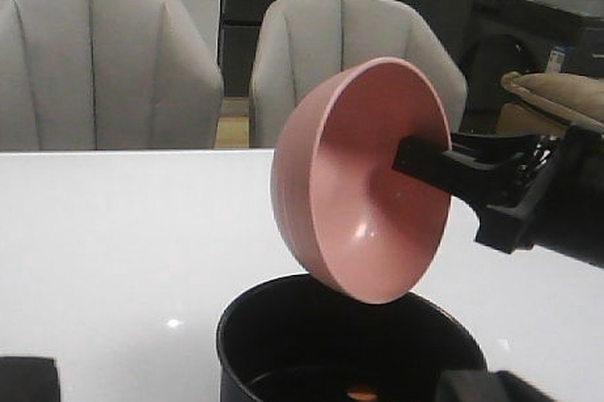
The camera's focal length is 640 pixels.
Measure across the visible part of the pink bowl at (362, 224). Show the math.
True span ≈ 12.6 cm
Opposite edges: (357, 298), (363, 63)
Span in pixels = √((363 − 357)² + (298 − 63)²) = 235 px
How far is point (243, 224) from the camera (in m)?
0.747
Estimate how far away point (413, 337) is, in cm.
46.6
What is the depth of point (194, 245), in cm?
69.4
